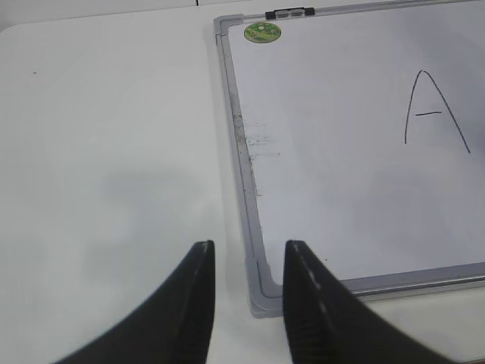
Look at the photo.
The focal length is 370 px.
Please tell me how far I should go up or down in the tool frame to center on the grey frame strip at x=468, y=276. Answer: 11cm down
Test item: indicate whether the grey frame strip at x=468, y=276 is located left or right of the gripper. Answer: Right
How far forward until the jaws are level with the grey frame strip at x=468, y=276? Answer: ~16cm
